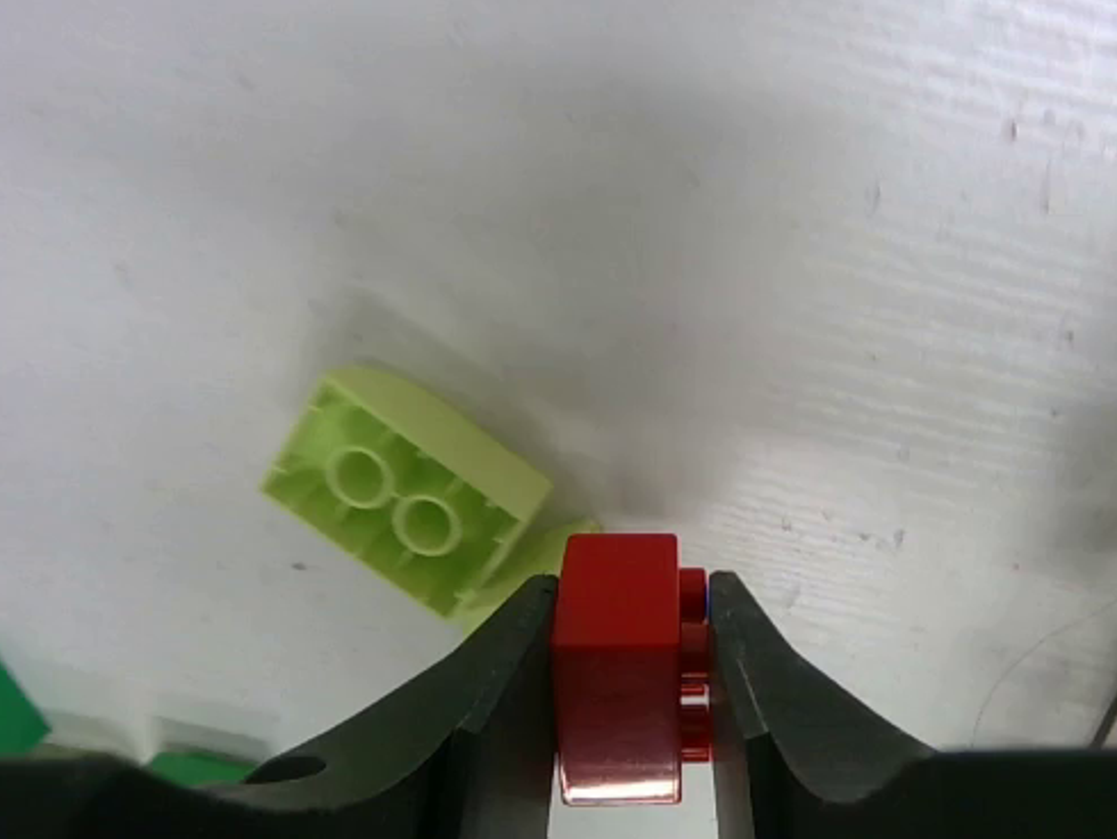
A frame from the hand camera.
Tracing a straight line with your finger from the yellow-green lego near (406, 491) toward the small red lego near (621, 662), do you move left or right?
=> right
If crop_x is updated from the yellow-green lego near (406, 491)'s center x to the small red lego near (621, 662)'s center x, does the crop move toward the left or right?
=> right
